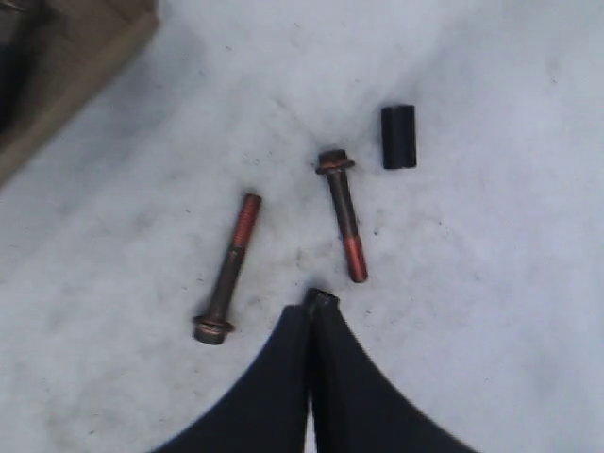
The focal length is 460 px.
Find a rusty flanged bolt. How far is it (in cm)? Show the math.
Pixel: (334, 162)
Edges: (333, 151), (346, 259)
Size in the image = sqrt((346 - 333)^2 + (259 - 151)^2) = 109 px
Physical size: about 6.0 cm
Distance = focal length * physical size / size in the image = 460 * 6.0 / 109 = 25.3 cm
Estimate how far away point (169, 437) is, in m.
0.231
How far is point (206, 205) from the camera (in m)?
0.230
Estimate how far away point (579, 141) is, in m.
0.305
